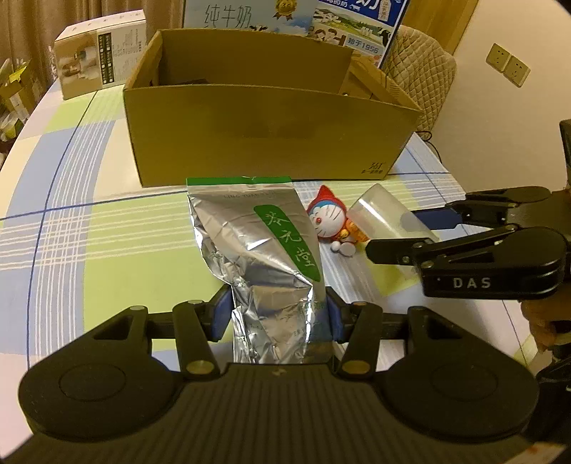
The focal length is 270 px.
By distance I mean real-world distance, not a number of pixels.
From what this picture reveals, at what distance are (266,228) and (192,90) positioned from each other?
0.471 ft

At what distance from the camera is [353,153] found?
1.024ft

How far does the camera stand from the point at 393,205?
0.19 metres

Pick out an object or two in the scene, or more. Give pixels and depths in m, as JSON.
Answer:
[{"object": "silver pouch", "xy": [257, 250], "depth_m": 0.136}, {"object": "cardboard box", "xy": [264, 143], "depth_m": 0.268}, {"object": "table", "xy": [64, 228], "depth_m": 0.225}, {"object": "Doraemon toy", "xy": [327, 223], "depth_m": 0.262}]

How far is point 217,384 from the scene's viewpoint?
5.3cm

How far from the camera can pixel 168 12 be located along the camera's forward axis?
0.34 meters

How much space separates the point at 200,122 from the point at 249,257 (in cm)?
15.6

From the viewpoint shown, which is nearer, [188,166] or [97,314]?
[97,314]

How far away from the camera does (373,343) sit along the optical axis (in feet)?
0.23

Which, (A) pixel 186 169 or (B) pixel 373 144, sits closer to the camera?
(A) pixel 186 169

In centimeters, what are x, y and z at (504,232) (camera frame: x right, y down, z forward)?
(13.1, 0.3, 11.4)

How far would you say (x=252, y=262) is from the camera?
0.441ft

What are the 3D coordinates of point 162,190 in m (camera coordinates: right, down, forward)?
(-0.134, -0.042, 0.284)

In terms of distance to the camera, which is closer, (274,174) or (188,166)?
(188,166)

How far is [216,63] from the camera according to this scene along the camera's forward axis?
358 mm

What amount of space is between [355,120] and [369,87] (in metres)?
0.15

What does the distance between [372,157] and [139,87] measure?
0.29 m

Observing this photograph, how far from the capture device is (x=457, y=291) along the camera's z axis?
10.9 cm
